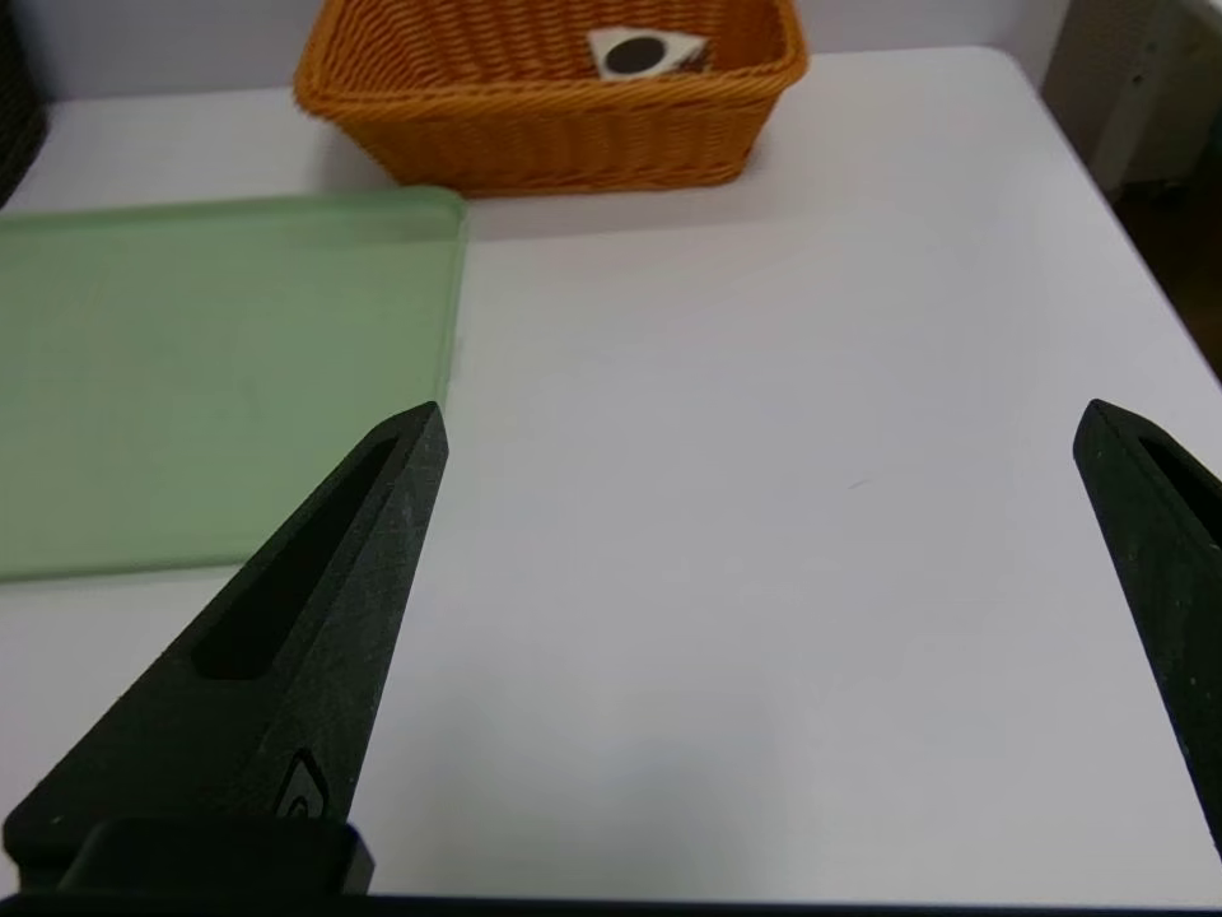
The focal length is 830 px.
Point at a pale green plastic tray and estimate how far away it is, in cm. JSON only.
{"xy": [139, 364], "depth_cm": 44.7}
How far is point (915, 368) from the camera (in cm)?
43.9
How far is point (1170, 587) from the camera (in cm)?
9.4
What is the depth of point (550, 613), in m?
0.355
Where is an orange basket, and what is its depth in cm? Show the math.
Location: (518, 142)
Edges: (295, 98), (777, 98)
Size in pixels = 777 - 295 = 482 px
Physical size ~ 26.5 cm
Depth = focal length * physical size / size in pixels = 830 * 26.5 / 482 = 45.6 cm
